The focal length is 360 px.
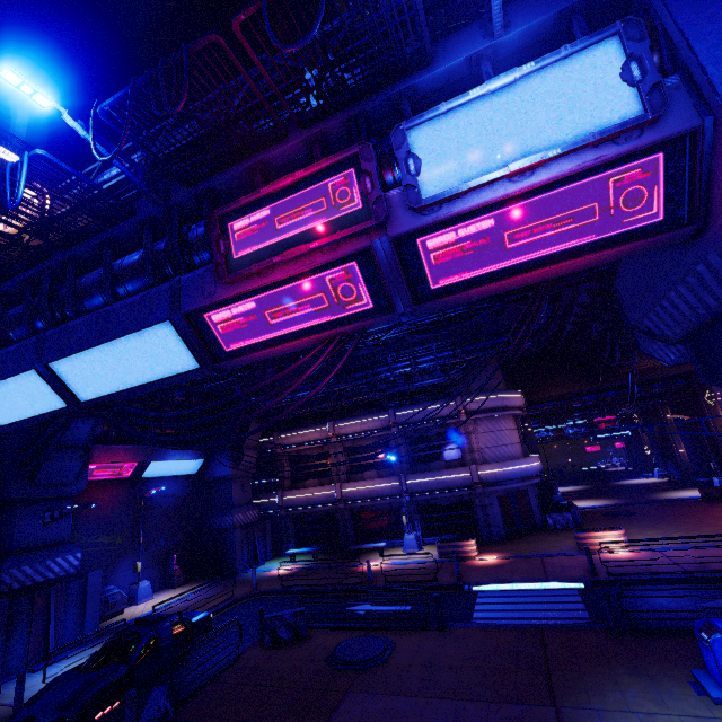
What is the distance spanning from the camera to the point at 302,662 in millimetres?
11242

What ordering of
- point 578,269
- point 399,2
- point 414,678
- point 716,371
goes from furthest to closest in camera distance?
point 399,2 → point 414,678 → point 716,371 → point 578,269

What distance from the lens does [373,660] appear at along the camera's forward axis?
417 inches

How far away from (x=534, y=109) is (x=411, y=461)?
23358mm

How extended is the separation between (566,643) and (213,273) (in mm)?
13613

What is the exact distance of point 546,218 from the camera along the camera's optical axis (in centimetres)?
605

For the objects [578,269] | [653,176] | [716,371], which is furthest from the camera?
[716,371]

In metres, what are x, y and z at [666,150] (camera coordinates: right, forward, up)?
(4.51, 5.33, 3.11)

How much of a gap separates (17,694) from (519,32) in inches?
822

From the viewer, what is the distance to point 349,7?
5824 mm

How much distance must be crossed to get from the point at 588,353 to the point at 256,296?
28.2 meters

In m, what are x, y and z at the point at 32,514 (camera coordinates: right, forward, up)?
(-14.00, 15.37, -6.56)

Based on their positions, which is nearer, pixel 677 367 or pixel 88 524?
pixel 88 524

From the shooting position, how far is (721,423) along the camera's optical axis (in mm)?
27172

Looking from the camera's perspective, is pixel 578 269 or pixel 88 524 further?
pixel 88 524

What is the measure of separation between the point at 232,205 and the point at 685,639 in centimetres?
1557

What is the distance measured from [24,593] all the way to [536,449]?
32291mm

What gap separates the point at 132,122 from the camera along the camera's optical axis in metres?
39.2

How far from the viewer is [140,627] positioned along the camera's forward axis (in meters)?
11.9

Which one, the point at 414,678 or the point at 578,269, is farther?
the point at 414,678

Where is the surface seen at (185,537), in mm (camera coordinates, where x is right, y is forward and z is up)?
(-12270, 25250, -12349)

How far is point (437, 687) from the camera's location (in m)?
9.05

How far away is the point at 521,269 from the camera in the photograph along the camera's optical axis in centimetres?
654
